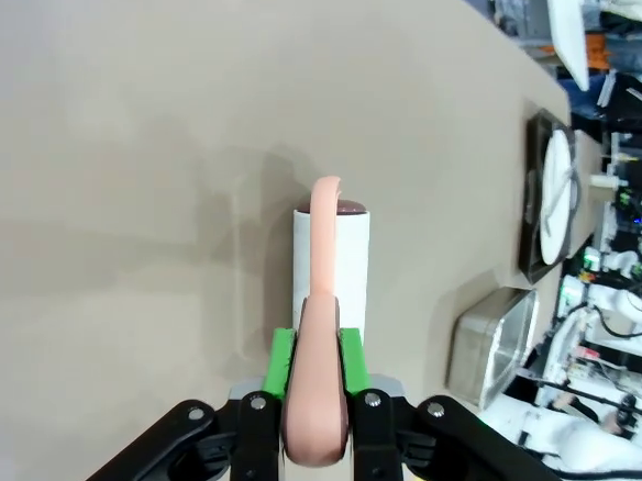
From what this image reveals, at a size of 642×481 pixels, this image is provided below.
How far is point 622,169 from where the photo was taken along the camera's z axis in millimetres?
3340

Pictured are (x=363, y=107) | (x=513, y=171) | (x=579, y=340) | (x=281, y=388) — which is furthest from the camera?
(x=579, y=340)

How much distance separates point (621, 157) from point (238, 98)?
4.567 metres

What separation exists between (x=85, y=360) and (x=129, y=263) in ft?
0.173

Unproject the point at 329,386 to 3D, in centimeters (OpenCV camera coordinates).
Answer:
(0.3, 4.4, 11.5)

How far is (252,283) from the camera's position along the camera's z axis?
22.7 centimetres

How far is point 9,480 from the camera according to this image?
0.129 metres

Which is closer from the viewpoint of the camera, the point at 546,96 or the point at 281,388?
the point at 281,388

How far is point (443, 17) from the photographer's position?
0.337 metres

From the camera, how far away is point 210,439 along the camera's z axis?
3.69 inches

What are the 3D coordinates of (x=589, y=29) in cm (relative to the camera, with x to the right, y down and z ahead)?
(188.7, -148.3, 205.7)

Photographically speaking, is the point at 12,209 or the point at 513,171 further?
the point at 513,171

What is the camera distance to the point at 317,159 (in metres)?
0.249

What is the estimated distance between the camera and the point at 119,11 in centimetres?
14.5

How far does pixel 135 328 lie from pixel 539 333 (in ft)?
2.995

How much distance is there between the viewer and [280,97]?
22.1cm

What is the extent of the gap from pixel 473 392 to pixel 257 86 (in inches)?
15.76
